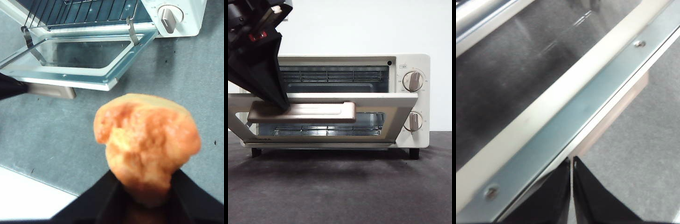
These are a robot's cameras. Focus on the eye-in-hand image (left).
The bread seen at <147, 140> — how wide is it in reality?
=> roughly 4.3 centimeters
